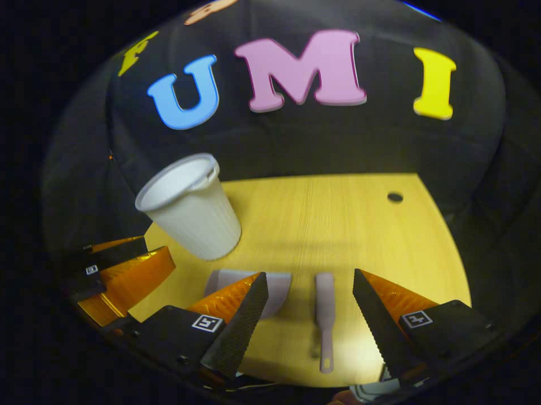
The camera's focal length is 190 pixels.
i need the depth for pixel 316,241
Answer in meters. Estimated at 0.376 meters.
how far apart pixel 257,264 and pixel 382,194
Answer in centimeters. Roughly 39.2 centimeters.
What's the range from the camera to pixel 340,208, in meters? Around 0.433 meters.
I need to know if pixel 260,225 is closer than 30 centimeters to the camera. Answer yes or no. No
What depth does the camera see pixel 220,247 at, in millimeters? I'd estimate 380 millimeters.
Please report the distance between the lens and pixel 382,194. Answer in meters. That's 0.431 meters.
